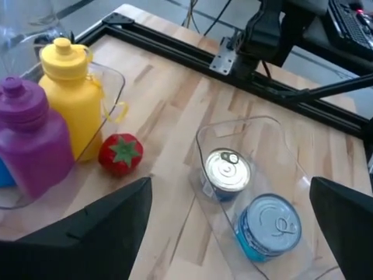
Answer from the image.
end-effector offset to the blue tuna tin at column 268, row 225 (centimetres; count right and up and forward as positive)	(+7.3, -18.1, +20.3)
